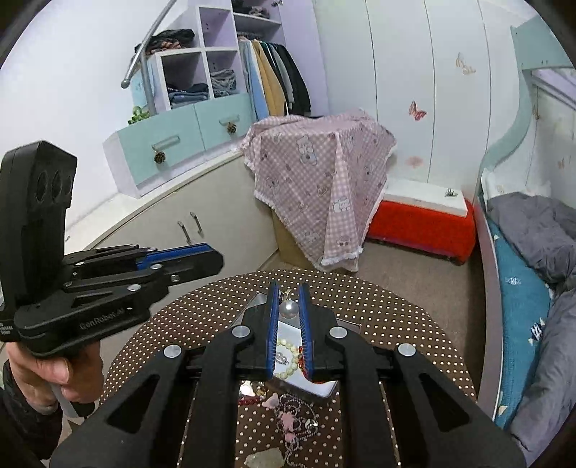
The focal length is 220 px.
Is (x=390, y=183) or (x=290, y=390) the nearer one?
(x=290, y=390)

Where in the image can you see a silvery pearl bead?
(289, 309)

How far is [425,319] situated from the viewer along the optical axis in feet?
0.874

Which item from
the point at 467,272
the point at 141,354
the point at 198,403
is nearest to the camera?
the point at 198,403

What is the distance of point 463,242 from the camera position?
1.028 m

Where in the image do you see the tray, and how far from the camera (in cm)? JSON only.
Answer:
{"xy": [288, 333], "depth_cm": 29.6}

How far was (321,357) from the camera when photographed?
0.232 feet

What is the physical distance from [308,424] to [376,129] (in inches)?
51.04

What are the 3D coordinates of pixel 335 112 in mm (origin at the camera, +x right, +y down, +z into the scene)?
(344, -861, 1373)

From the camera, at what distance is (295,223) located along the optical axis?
114.7 cm

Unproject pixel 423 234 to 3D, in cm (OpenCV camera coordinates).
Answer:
(83.5, -0.3, 117.6)

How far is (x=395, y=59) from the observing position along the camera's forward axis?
93.4 cm

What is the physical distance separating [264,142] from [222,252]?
1.871ft

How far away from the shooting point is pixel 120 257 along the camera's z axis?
0.129 meters

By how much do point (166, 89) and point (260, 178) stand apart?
639 mm

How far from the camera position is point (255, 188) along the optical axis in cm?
112.2

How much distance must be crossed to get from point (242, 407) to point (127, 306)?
0.226 metres

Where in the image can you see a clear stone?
[265, 459]

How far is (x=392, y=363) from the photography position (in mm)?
65

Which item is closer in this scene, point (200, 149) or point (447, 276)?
point (200, 149)
